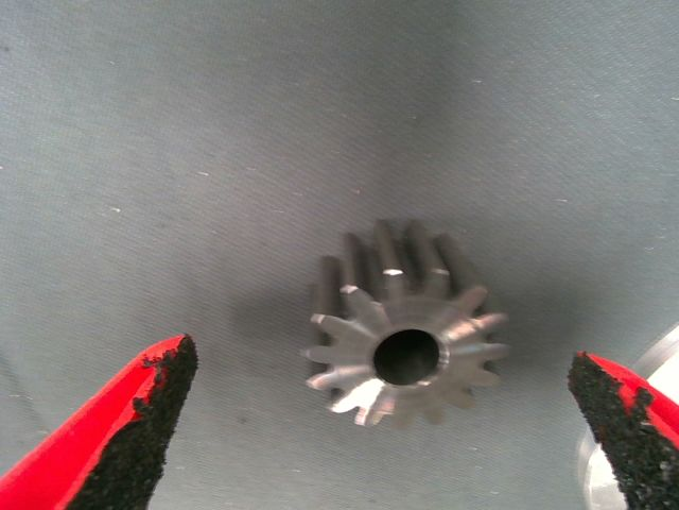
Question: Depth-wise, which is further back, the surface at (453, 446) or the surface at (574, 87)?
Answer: surface at (453, 446)

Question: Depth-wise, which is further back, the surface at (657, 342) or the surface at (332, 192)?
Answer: surface at (657, 342)

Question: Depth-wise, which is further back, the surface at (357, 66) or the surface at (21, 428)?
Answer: surface at (21, 428)

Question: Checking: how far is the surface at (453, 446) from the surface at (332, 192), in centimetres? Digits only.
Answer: 9.3

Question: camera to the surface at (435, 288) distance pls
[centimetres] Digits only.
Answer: 7.7

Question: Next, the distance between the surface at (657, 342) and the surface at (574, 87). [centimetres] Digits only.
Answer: 7.9

